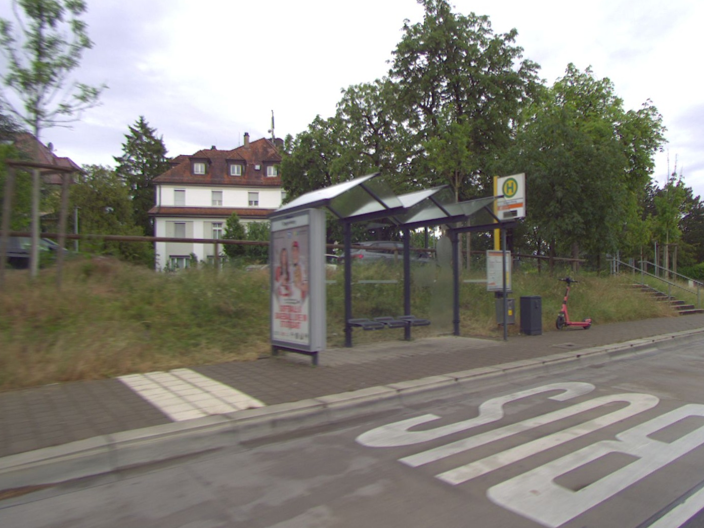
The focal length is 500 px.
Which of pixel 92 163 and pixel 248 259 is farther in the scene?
pixel 92 163

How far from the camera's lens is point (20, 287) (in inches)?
326

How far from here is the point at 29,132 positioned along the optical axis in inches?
338

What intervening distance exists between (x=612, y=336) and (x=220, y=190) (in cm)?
4644

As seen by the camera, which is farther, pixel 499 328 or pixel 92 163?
pixel 92 163

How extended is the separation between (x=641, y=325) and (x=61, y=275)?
12.7 metres

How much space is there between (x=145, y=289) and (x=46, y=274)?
1597mm

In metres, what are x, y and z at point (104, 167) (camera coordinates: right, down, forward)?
(-20.64, -7.81, 43.58)

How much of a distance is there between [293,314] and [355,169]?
22041 millimetres

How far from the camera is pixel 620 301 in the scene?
584 inches

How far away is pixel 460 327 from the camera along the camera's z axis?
1133 cm

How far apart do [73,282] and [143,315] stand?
1528mm

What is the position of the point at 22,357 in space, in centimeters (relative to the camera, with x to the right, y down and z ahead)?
(-418, 115, 666)

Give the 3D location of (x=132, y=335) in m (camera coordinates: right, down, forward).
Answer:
(-3.33, 1.05, 7.88)

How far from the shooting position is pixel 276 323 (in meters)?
8.21

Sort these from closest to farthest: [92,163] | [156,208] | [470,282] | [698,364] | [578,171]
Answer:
[698,364] < [470,282] < [578,171] < [92,163] < [156,208]

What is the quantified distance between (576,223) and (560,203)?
873 millimetres

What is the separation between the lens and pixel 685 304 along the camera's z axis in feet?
56.8

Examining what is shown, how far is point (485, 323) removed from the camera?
11.7 metres

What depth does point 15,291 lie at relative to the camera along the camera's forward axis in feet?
26.8

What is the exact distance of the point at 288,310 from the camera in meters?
7.89

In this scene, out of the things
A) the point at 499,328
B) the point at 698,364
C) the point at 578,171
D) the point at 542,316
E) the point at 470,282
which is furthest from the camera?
the point at 578,171

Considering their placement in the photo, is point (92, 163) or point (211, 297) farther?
point (92, 163)
